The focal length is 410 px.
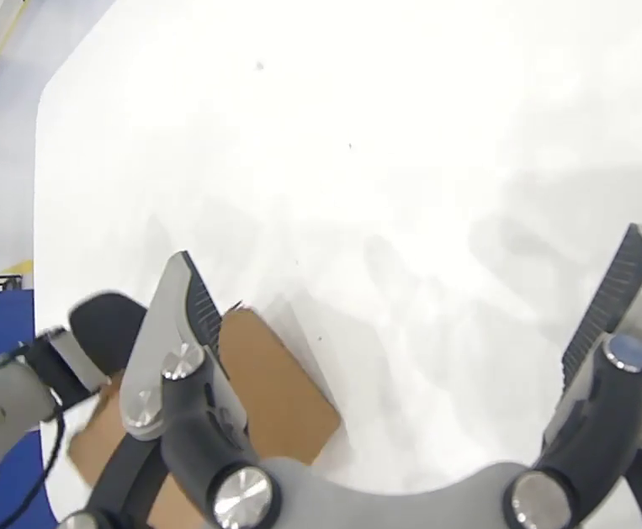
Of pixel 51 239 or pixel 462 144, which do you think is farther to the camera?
pixel 51 239

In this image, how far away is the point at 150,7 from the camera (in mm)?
396

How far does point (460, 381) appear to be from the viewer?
0.575 feet

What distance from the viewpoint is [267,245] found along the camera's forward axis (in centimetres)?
26.8

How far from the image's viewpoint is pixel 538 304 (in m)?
0.15

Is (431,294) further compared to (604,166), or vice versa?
(431,294)

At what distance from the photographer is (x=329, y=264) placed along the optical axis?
0.755ft

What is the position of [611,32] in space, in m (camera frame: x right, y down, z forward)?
(0.109, -0.087, 0.129)

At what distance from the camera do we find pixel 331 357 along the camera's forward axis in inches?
9.04

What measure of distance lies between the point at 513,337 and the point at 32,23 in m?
4.90

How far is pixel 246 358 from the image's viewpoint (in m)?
0.23

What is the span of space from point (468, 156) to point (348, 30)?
0.11 metres

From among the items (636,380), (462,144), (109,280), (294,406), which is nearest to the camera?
(636,380)

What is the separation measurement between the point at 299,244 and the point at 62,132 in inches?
19.45

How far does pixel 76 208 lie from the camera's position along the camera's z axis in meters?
0.53

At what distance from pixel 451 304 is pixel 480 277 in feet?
0.06

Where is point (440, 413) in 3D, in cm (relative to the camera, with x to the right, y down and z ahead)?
(5.6, 6.8, 18.3)

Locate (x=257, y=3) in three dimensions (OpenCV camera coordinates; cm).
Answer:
(-4.3, -18.2, 27.7)

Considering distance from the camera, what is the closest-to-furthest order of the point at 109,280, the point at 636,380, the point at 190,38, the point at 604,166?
the point at 636,380 → the point at 604,166 → the point at 190,38 → the point at 109,280

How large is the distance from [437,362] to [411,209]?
0.237 feet

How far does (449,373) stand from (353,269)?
0.07 meters

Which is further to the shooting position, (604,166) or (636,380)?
(604,166)

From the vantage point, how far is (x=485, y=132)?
165 millimetres
